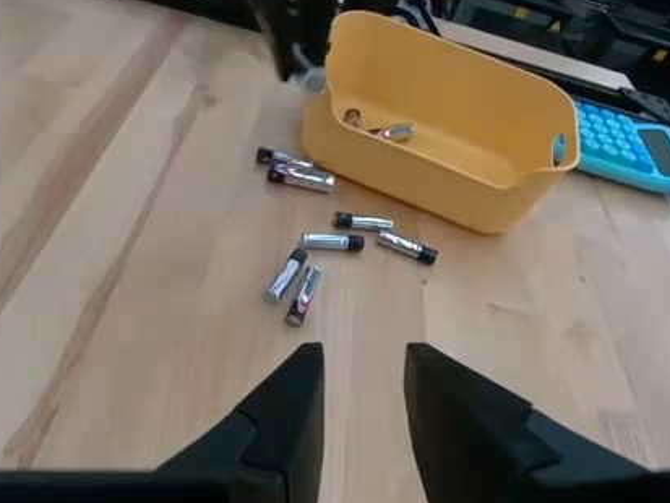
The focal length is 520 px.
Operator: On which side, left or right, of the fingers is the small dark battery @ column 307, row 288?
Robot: left
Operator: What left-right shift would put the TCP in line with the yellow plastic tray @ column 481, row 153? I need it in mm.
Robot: right: 143
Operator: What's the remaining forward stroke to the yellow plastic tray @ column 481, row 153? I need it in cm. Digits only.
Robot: 40.2
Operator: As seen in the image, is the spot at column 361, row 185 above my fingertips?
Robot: yes
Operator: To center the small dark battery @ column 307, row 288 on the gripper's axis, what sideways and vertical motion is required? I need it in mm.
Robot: left: 16, down: 67
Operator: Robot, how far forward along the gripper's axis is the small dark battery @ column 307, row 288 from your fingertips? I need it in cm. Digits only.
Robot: 20.2
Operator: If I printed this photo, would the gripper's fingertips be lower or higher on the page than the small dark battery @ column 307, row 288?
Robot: lower
